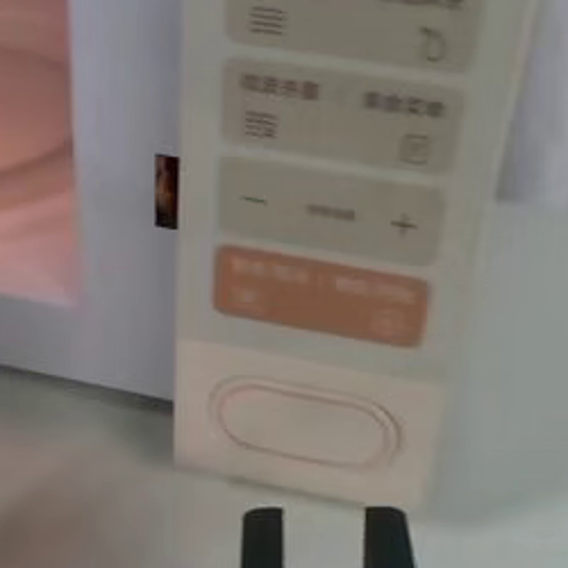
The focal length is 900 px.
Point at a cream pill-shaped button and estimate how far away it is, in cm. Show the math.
Pixel: (285, 421)
Opposite edges: (213, 406), (398, 443)
Size in pixels = sqrt((398 - 213)**2 + (443 - 406)**2) = 189 px
Real size ~ 5.6 cm
Distance from the camera = focal length * real size / size in pixels = 900 * 5.6 / 189 = 26.7 cm
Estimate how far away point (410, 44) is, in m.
0.204
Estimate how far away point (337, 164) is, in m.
0.222
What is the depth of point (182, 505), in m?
0.287
